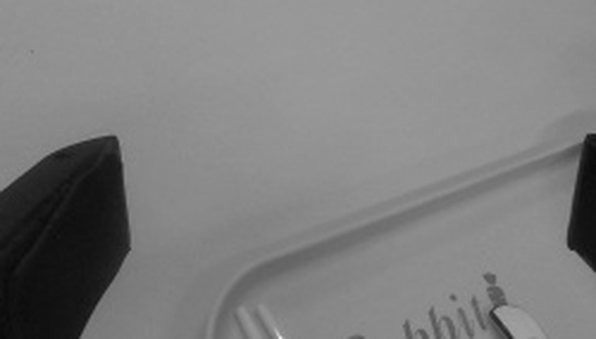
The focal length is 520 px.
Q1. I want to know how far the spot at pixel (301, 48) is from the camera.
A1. It's roughly 294 mm from the lens.

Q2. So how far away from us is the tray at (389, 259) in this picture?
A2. I'd say 219 mm.

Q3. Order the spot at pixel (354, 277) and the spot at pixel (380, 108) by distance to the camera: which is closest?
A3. the spot at pixel (354, 277)

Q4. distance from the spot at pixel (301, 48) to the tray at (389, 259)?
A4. Best guess: 135 mm.

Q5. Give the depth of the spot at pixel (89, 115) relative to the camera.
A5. The spot at pixel (89, 115) sits about 225 mm away.

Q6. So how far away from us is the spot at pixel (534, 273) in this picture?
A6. The spot at pixel (534, 273) sits about 237 mm away.

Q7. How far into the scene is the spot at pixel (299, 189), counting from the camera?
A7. Around 233 mm.

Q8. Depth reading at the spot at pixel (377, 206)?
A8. Roughly 240 mm.

